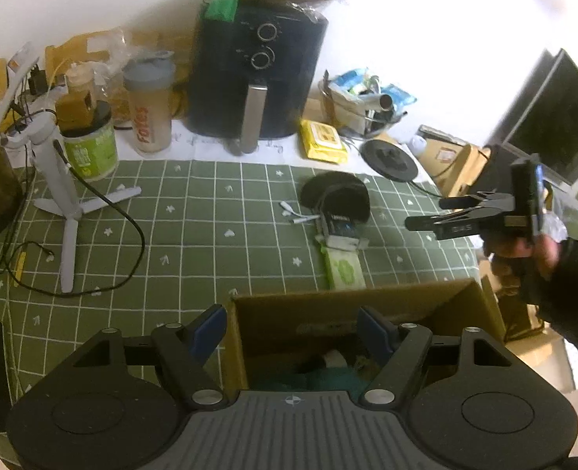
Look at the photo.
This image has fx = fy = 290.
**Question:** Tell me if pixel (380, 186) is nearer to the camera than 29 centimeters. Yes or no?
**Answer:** no

